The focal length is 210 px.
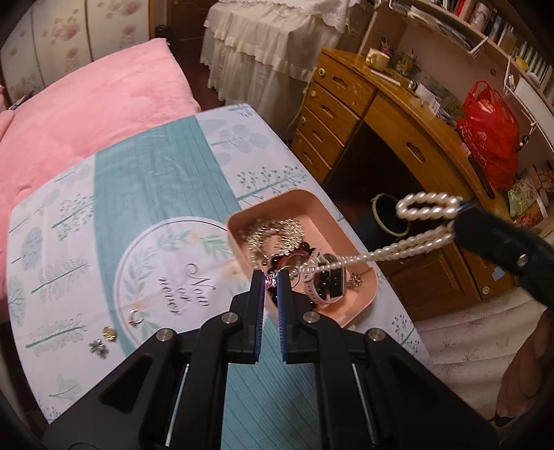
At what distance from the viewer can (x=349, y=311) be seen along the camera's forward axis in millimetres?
238

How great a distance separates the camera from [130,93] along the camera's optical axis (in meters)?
0.627

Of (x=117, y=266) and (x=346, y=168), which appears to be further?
(x=346, y=168)

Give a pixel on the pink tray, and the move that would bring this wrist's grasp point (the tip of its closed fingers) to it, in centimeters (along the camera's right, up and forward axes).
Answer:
[360,297], offset (12.0, -7.4, 12.6)

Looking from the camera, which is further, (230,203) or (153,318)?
(230,203)

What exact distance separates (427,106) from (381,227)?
0.594 meters

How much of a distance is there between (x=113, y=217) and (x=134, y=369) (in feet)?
0.978

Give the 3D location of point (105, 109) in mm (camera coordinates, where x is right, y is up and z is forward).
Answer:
(-658, 427, 565)

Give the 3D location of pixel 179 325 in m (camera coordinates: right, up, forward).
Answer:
(-0.111, -0.130, 0.214)

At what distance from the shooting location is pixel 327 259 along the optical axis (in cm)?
26.6

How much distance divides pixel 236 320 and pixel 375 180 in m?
1.305

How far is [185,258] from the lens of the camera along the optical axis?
0.258 metres

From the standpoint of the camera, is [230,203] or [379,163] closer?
[230,203]

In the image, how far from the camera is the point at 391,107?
0.583m

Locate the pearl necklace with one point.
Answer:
(425, 208)

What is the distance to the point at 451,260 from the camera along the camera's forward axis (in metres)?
0.542

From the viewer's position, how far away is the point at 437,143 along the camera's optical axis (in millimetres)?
482

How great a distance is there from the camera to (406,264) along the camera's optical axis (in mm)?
753

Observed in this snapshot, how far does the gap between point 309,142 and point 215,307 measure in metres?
1.020
